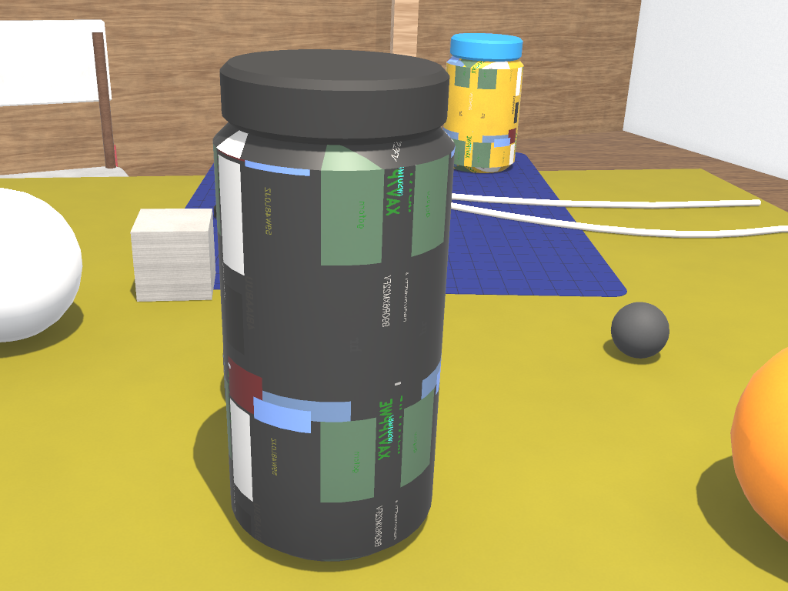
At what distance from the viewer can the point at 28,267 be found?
13.39 inches

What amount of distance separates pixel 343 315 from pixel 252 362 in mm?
31

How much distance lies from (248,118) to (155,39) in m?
3.893

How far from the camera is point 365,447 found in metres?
0.228

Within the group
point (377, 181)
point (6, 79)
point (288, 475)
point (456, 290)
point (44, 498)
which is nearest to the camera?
point (377, 181)

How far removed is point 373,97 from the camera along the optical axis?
193 mm

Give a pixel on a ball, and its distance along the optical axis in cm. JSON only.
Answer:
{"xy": [639, 330], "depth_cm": 36.4}

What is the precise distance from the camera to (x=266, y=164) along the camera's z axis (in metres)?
0.198

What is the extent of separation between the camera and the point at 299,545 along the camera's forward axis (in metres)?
0.240

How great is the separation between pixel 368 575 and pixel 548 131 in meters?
4.972

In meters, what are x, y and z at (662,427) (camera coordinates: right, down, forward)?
(0.104, 0.051, 0.325)

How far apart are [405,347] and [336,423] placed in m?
0.027

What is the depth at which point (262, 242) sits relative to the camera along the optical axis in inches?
8.15

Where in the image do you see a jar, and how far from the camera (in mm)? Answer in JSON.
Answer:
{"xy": [484, 100], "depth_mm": 637}

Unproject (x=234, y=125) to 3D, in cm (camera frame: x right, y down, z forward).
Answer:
(-4.0, -4.2, 20.8)

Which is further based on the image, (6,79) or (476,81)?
(6,79)

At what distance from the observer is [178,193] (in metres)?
0.586

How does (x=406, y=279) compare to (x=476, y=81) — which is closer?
(x=406, y=279)

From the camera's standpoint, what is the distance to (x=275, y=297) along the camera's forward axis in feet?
0.693
